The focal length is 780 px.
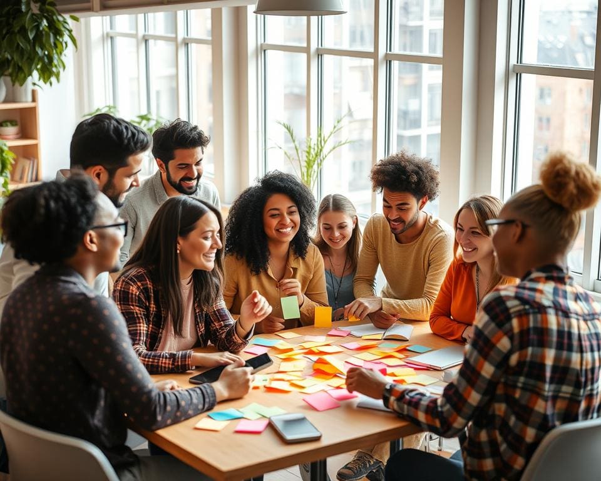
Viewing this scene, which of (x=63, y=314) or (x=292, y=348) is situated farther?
(x=292, y=348)

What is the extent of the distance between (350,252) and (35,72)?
4652mm

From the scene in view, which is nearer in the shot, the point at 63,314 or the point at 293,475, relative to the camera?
the point at 63,314

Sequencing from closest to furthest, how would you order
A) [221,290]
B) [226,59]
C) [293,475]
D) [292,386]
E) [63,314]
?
1. [63,314]
2. [292,386]
3. [221,290]
4. [293,475]
5. [226,59]

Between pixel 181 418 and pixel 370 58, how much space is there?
311 centimetres

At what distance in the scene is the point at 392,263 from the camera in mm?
3561

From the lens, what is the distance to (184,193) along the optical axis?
3.77m

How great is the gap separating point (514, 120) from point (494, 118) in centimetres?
13

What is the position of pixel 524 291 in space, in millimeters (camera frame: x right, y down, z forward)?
(553, 126, 1920)

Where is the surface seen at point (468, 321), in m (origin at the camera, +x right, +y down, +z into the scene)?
(0.65, 0.31, 2.99)

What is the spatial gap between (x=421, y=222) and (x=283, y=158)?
2446 millimetres

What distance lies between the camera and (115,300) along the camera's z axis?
2.60 metres

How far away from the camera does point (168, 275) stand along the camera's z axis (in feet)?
8.77

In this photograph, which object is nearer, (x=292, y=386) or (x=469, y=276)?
(x=292, y=386)

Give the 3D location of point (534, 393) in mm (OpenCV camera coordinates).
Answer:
(572, 373, 1899)

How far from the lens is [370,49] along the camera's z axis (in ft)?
15.7

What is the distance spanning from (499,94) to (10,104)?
4406mm

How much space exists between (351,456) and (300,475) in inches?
10.2

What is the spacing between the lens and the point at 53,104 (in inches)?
277

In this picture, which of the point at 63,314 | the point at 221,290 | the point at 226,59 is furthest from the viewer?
the point at 226,59

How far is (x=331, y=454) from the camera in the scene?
6.75 ft

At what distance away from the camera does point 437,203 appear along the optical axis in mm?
4555

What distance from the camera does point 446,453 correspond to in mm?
3672
